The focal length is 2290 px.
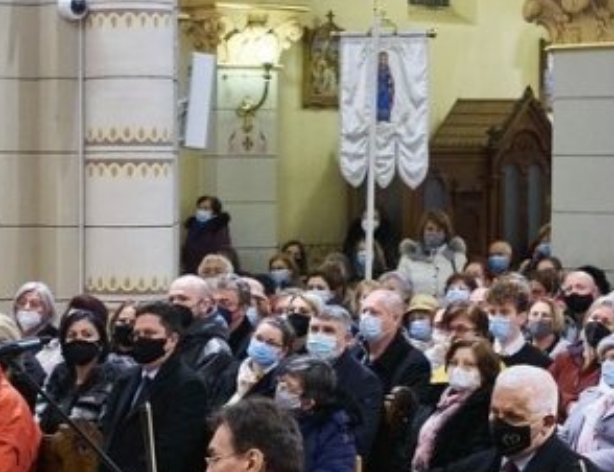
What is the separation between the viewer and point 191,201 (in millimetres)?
20104

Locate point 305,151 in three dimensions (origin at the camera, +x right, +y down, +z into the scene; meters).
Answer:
(-0.01, -0.78, 21.29)

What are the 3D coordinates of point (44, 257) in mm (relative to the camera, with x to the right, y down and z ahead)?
(-1583, 132, 13845)

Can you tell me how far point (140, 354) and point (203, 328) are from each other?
177 centimetres

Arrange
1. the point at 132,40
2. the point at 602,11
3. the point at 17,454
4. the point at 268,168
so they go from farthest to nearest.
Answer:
the point at 268,168
the point at 602,11
the point at 132,40
the point at 17,454

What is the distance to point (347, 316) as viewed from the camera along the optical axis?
33.8 ft

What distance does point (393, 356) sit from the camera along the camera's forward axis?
10.7 m

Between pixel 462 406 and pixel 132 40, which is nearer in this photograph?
pixel 462 406

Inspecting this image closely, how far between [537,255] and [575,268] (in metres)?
0.51

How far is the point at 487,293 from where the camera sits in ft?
37.3

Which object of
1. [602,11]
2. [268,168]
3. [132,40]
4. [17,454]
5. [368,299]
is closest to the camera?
[17,454]

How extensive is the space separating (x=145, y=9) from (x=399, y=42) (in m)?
2.47

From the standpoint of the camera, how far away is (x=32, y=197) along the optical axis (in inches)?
545

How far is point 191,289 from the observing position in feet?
38.1

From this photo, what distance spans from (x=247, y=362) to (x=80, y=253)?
12.3ft

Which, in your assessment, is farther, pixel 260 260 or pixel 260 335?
pixel 260 260

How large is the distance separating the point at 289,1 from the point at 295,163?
170 cm

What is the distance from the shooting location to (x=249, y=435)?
6324mm

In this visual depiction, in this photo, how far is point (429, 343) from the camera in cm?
1222

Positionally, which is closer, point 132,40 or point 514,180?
point 132,40

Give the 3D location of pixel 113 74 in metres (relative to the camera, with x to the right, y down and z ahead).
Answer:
(-1.13, -0.95, 13.50)

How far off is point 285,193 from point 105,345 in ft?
34.5

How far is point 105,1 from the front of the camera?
13.5 metres
